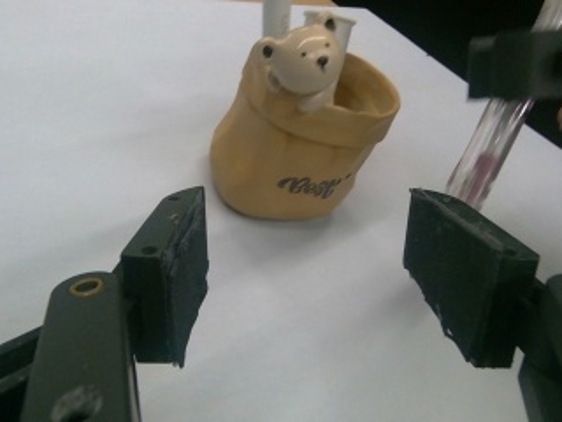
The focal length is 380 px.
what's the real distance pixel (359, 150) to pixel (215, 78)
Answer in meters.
Around 0.161 meters.

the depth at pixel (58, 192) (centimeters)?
It's 18.1 centimeters away.

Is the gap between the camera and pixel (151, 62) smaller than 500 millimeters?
Yes

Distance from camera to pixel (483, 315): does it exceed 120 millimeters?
No

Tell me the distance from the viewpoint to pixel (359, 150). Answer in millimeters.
It's about 189 millimeters away.

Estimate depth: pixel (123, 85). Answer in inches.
Around 10.0 inches.

